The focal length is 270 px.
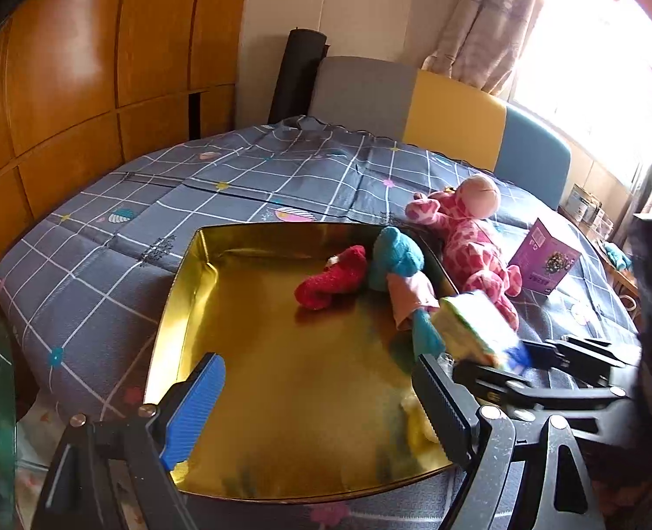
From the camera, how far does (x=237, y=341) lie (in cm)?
23.9

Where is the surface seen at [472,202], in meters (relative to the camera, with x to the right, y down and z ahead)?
(0.229, -0.100, 0.366)

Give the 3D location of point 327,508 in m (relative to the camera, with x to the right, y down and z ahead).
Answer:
(0.003, 0.174, 0.133)

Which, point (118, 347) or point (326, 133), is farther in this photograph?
point (326, 133)

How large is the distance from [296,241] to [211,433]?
23.4cm

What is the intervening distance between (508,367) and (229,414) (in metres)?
0.205

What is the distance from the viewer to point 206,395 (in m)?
0.090

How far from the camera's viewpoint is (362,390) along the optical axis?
0.709 ft

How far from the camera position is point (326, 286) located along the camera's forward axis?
25.8 cm

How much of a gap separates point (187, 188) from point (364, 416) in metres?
0.488

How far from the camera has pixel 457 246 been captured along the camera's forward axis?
30.6 centimetres

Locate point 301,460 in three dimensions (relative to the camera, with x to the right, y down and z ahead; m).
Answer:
(-0.018, 0.147, 0.163)

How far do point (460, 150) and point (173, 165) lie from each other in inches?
36.92

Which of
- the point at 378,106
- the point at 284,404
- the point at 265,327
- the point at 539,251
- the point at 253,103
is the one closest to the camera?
the point at 284,404

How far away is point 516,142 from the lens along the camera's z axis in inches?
30.01

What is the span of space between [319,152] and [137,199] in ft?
1.527

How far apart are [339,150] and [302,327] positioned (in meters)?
0.560

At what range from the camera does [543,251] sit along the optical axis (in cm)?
33.1

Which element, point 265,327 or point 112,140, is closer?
point 265,327

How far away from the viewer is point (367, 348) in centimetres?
25.1

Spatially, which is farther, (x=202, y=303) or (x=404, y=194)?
(x=404, y=194)

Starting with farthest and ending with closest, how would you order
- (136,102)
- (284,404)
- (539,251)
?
1. (136,102)
2. (539,251)
3. (284,404)

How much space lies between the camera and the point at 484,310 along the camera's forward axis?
15.4cm
